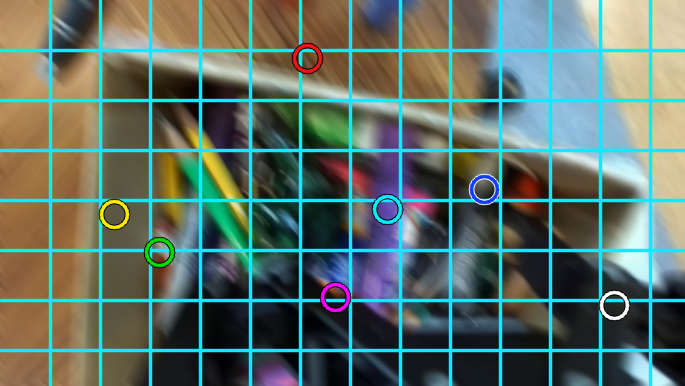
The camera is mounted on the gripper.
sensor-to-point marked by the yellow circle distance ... 6.1 inches
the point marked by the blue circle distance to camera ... 8.0 inches
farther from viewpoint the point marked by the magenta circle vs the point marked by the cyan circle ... The point marked by the cyan circle
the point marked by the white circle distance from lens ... 3.8 inches
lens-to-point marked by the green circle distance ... 7.9 inches
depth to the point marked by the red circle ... 8.9 inches
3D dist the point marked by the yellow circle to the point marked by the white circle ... 6.6 inches
